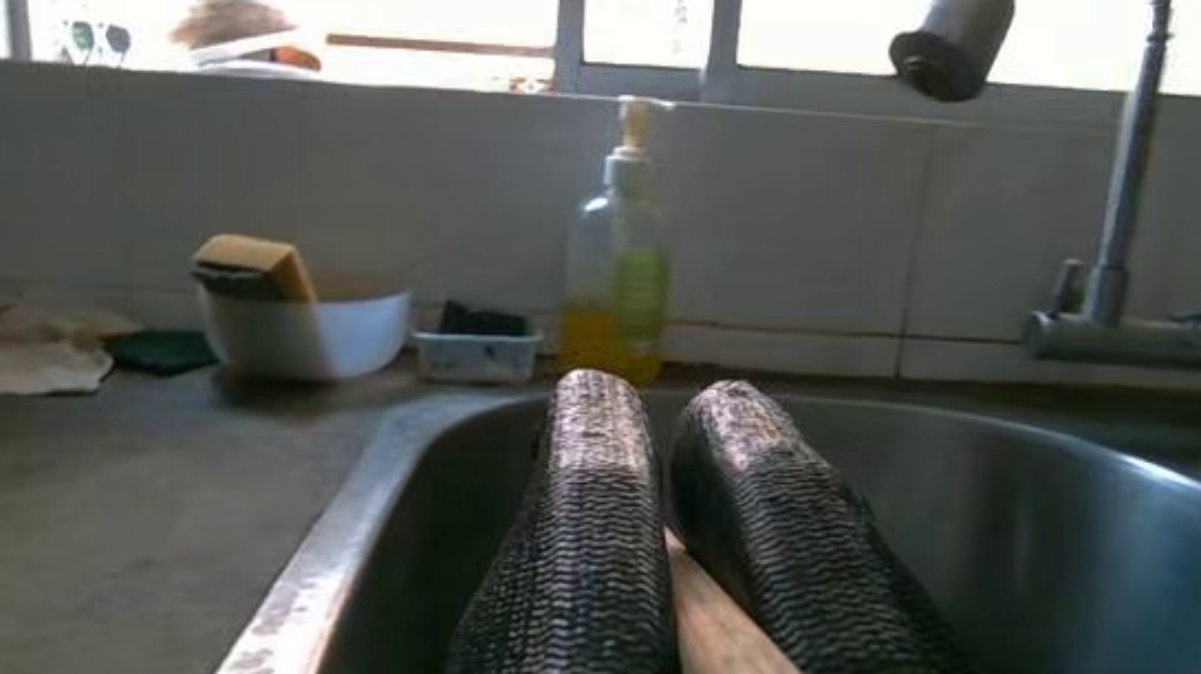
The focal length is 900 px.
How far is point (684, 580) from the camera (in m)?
0.07
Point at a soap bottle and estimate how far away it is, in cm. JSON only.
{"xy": [615, 258], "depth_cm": 57.6}
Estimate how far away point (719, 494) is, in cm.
7.8
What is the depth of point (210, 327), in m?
0.55
